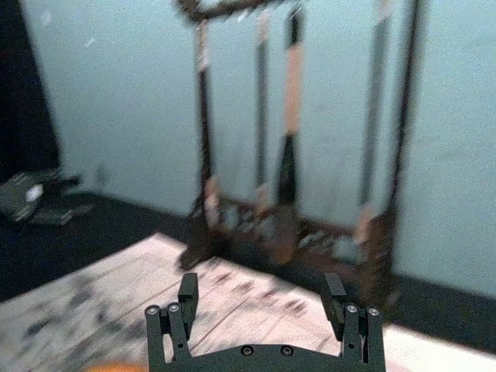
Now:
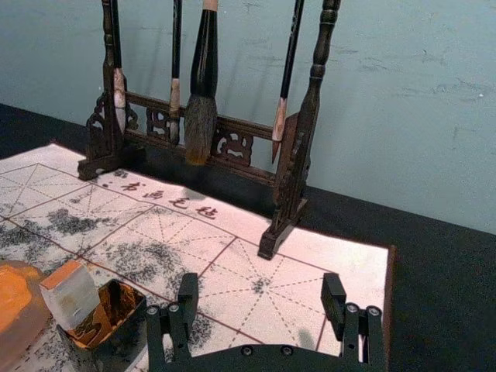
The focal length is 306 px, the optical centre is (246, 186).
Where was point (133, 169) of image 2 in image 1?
[224, 257]
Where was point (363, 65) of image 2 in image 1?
[442, 152]
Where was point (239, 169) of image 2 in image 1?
[324, 263]
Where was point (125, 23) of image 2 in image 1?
[213, 129]
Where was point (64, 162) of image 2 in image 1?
[168, 251]
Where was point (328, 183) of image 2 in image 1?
[419, 268]
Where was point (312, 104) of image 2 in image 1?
[393, 210]
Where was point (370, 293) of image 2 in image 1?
out of view
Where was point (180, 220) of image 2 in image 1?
[271, 316]
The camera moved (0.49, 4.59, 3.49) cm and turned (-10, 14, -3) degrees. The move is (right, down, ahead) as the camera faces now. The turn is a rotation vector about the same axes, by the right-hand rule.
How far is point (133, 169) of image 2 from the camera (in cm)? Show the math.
In image 1: (224, 257)
Lens distortion: small
Without the rotation = (224, 257) rotated by (10, -14, 3) degrees = (145, 201)
Disparity in y = 201 - 169 = 32 px
Pixels from centre = 201 - 186 = 15 px
Depth = (focal length * move down - pixels from centre * move ahead) / disparity = (306 * 4.59 - 15 * 3.49) / 32 = (1404.54 - 52.35) / 32 = 1352.19 / 32 = 42.3 cm
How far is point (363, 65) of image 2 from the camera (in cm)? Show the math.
In image 1: (442, 152)
Lens distortion: small
Without the rotation = (442, 152) rotated by (10, -14, 3) degrees = (356, 111)
Disparity in y = 111 - 65 = 46 px
Pixels from centre = 111 - 186 = -75 px
Depth = (focal length * move down - pixels from centre * move ahead) / disparity = (306 * 4.59 - (-75) * 3.49) / 46 = (1404.54 - (-261.75)) / 46 = 1666.29 / 46 = 36.2 cm
